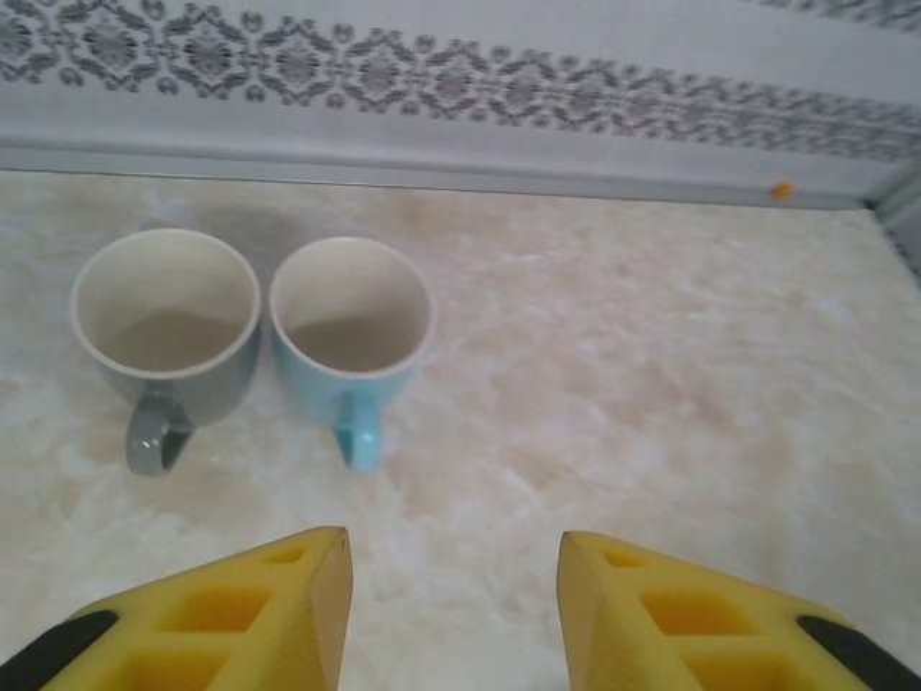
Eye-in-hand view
**Question:** Imagine looking back at the camera from the far side of the scene. Would the upright grey mug located at (x=164, y=305) be on your right or left compared to the light blue mug located at (x=353, y=310)?
**Answer:** Right

**Question:** Going straight to the light blue mug located at (x=353, y=310) from the upright grey mug located at (x=164, y=305), does the wrist move toward the image's right or left side?
**Answer:** Right

